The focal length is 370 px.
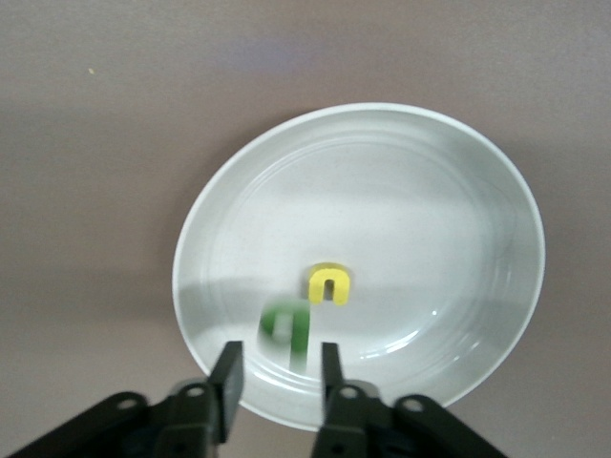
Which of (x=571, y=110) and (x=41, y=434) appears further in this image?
(x=41, y=434)

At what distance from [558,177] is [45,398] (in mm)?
346

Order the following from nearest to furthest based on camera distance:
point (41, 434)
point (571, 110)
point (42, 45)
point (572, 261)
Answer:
1. point (42, 45)
2. point (571, 110)
3. point (572, 261)
4. point (41, 434)

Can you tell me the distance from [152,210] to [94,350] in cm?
10.4

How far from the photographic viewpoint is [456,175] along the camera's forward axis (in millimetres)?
191

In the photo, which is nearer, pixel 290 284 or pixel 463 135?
pixel 463 135

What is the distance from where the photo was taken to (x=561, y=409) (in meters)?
0.27

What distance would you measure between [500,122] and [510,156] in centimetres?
2.0

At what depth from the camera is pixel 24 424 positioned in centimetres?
24.8

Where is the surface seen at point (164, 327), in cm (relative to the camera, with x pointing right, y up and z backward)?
(-8.9, -6.0, -22.8)

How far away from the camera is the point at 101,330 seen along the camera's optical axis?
0.743 ft

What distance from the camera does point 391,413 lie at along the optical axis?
0.361 feet

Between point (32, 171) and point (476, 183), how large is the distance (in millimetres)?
231

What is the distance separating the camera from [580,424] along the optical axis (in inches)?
10.74

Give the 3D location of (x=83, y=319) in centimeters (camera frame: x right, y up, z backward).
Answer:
(-13.6, -5.4, -22.3)

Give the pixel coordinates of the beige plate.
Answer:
(450, 220)

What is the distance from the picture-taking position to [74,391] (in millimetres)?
242

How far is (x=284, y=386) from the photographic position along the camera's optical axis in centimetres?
23.4
